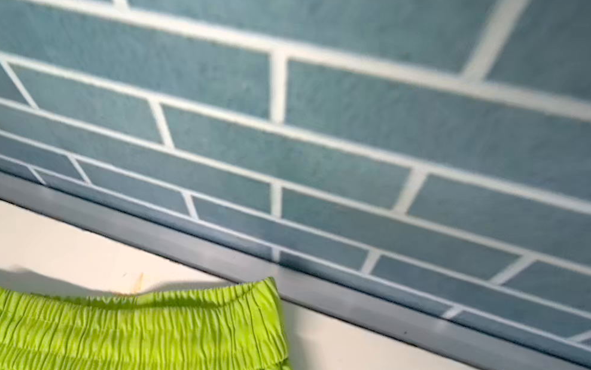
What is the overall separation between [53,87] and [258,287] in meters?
0.153

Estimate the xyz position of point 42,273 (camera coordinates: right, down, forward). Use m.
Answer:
(-0.187, 0.062, 0.269)

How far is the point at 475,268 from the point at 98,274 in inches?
9.48

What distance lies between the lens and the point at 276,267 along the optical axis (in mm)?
293

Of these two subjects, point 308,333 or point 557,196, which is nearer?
point 557,196

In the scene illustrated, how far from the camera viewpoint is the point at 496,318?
0.264m

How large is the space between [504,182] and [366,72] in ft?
0.225

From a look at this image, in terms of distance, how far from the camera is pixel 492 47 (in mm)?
124

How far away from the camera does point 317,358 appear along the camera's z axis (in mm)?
256

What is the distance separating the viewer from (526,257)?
0.203 meters

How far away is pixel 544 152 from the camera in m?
0.150

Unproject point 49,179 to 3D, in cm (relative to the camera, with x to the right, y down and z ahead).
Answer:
(-20.4, -0.4, 30.8)

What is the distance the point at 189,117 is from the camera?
187 millimetres

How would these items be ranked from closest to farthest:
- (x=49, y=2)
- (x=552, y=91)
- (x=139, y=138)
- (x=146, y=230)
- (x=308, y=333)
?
(x=552, y=91), (x=49, y=2), (x=139, y=138), (x=308, y=333), (x=146, y=230)

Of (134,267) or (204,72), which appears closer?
(204,72)

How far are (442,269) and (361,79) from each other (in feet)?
0.430

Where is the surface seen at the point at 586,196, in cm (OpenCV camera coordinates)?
(10.1, 0.5, 16.1)

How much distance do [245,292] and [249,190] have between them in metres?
0.060

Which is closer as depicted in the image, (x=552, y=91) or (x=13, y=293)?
(x=552, y=91)

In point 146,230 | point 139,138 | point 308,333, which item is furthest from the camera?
point 146,230

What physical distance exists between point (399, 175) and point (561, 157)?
0.175 ft

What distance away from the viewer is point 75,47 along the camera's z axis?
0.558 feet

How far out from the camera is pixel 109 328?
0.228m
